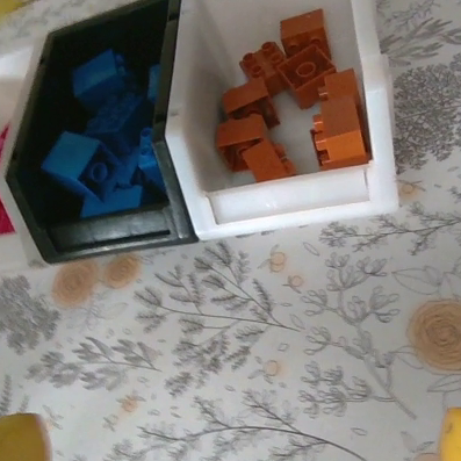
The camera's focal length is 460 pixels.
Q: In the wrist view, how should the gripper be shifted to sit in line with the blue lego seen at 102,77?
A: 10.1 centimeters to the left and 5.4 centimeters up
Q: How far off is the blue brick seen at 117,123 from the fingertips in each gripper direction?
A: 8.5 centimeters to the left, 2.5 centimeters up and 26.3 centimeters forward
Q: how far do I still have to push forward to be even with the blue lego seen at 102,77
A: 29.8 centimeters
